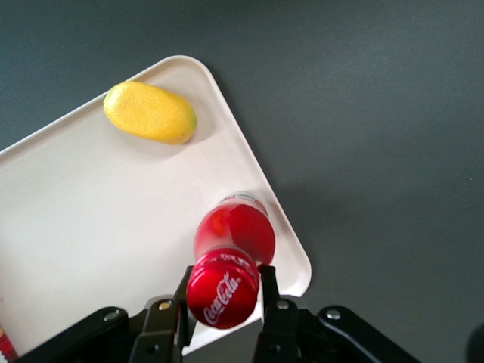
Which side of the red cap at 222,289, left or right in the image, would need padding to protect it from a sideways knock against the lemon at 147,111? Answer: left
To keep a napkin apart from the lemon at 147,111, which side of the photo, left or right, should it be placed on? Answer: right
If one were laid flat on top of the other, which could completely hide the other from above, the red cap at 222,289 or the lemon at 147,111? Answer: the lemon
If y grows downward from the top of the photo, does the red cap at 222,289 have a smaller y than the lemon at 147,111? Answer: no
